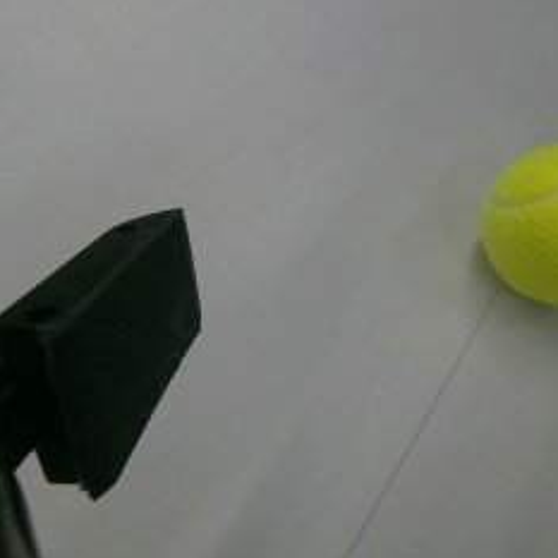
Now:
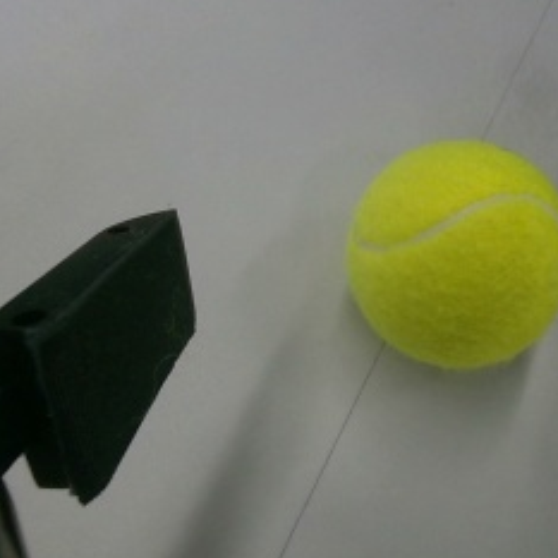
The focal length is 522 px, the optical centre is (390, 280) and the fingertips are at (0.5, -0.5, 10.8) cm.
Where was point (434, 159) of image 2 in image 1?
[557, 151]
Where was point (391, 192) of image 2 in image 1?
[525, 171]
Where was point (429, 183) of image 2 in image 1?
[555, 164]
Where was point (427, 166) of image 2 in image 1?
[552, 154]
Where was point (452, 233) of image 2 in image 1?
out of view
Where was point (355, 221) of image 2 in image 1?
[493, 193]
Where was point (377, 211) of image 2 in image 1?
[514, 183]
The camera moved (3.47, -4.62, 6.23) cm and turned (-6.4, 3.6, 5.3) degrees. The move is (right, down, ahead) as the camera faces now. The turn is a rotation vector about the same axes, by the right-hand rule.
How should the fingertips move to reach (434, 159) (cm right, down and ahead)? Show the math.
Same point in image 1: (557, 151)
Lens distortion: small
Corrected for the turn = (557, 151) rotated by (6.4, -3.6, -5.3) degrees = (511, 76)
Disparity in y = 76 - 159 = -83 px
Pixels from centre = 76 - 280 = -204 px
Depth = (focal length · move down - pixels from centre · move ahead) / disparity = (522 · (-4.62) - (-204) · 6.23) / (-83) = (-2411.64 - (-1270.92)) / (-83) = -1140.72 / (-83) = 13.7 cm
Right of the camera = (x - centre x) · depth / focal length = (434 - 390) · 13.7 / 522 = 1.2 cm
Down from the camera = (y - centre y) · depth / focal length = (159 - 280) · 13.7 / 522 = -3.2 cm
From the fingertips = (right, down, depth) - fingertips = (1.2, -3.2, 13.7) - (0.5, -0.5, 10.8) = (0.7, -2.7, 2.9) cm
Between the fingers? no
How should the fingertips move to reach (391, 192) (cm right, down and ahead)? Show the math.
Same point in image 1: (525, 171)
Lens distortion: small
Corrected for the turn = (525, 171) rotated by (6.4, -3.6, -5.3) degrees = (481, 100)
Disparity in y = 100 - 192 = -92 px
Pixels from centre = 100 - 280 = -180 px
Depth = (focal length · move down - pixels from centre · move ahead) / disparity = (522 · (-4.62) - (-180) · 6.23) / (-92) = (-2411.64 - (-1121.4)) / (-92) = -1290.24 / (-92) = 14.0 cm
Right of the camera = (x - centre x) · depth / focal length = (391 - 390) · 14.0 / 522 = 0.0 cm
Down from the camera = (y - centre y) · depth / focal length = (192 - 280) · 14.0 / 522 = -2.4 cm
From the fingertips = (right, down, depth) - fingertips = (0.0, -2.4, 14.0) - (0.5, -0.5, 10.8) = (-0.5, -1.9, 3.2) cm
Between the fingers? no
